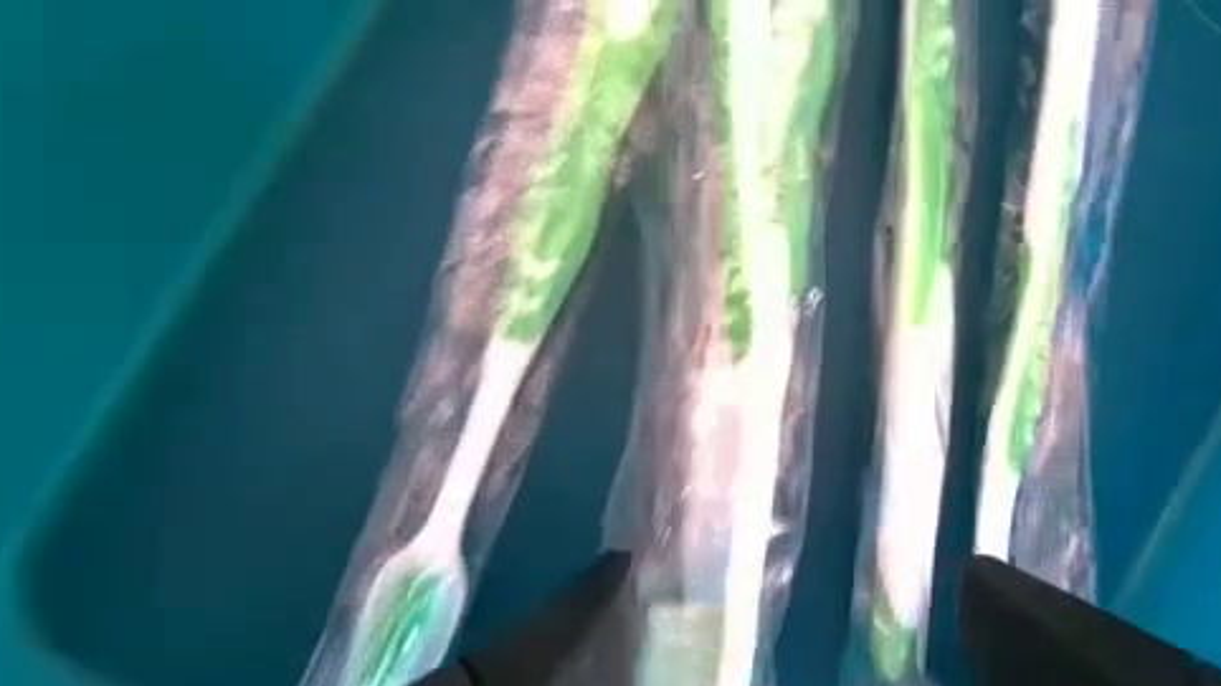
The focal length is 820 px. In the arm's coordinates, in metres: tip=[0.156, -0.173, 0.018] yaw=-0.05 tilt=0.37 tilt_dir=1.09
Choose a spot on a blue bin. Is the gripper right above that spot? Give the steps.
Blue bin: pixel (193, 153)
Where the gripper would land: (778, 571)
Offset right in the image ≈ -0.089 m
Offset up in the image ≈ 0.064 m
Image right, in the arm's axes = (cos(yaw), sin(yaw)) = (cos(-0.05), sin(-0.05)) = (0.999, -0.050)
Image up, in the arm's axes = (-sin(yaw), cos(yaw)) = (0.050, 0.999)
Move = offset right * image right + offset up * image up = -0.089 * (0.999, -0.050) + 0.064 * (0.050, 0.999) = (-0.086, 0.068) m
Target = tip + move = (0.156, -0.173) + (-0.086, 0.068) = (0.070, -0.105) m
Distance to move = sqrt((-0.086)^2 + 0.068^2) = 0.110 m
Lined up (within 0.02 m)? 0.110 >= 0.02, so no
